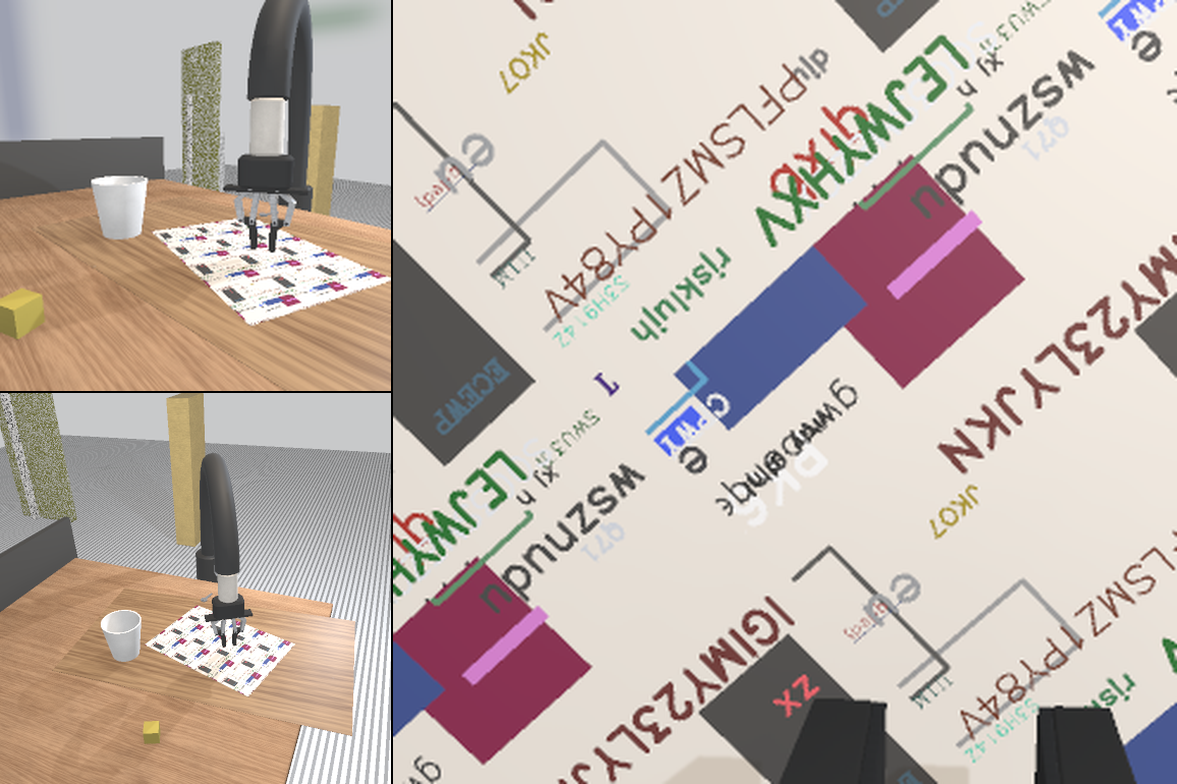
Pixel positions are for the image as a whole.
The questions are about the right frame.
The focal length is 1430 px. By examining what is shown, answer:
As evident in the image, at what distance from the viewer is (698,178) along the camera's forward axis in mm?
162

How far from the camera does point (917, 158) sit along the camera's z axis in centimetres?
15.9

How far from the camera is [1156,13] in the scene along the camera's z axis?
0.498 feet

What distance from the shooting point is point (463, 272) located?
0.551 ft

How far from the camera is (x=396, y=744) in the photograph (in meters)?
0.18

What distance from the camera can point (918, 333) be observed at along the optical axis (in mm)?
163
